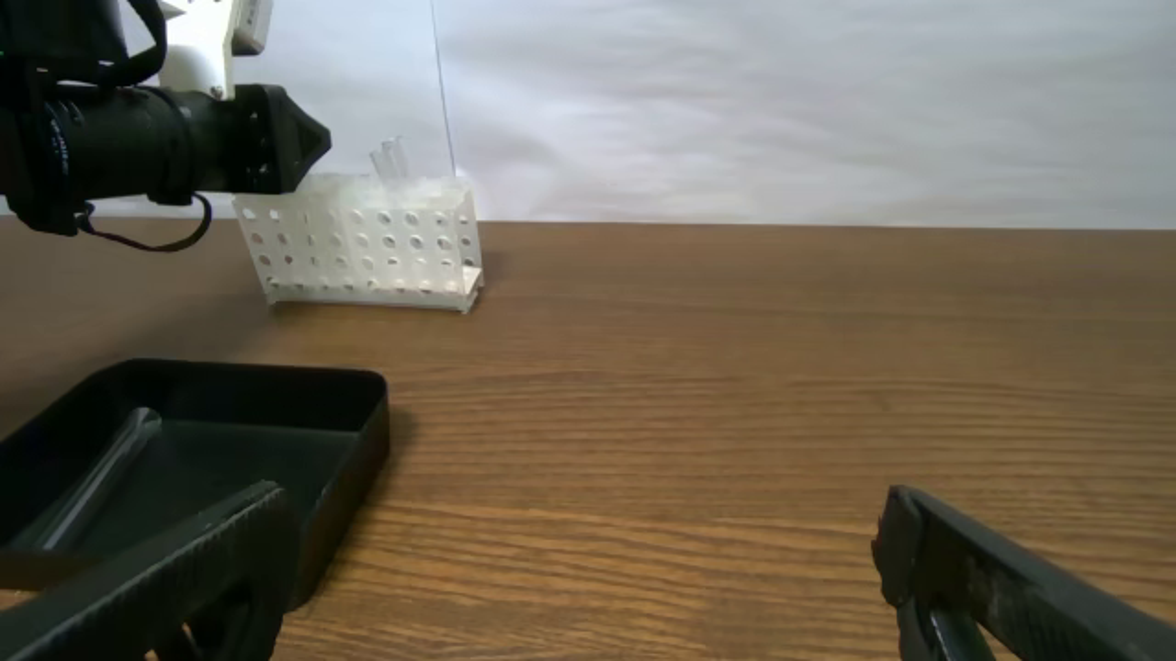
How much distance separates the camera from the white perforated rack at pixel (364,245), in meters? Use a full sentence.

From the viewpoint of this photo, the white perforated rack at pixel (364,245) is 0.463 m away.

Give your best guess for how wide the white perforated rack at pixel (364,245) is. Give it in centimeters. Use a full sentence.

Measured across, the white perforated rack at pixel (364,245) comes to 9.9 cm.

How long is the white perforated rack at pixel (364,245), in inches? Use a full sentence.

The longest visible dimension of the white perforated rack at pixel (364,245) is 7.2 in.

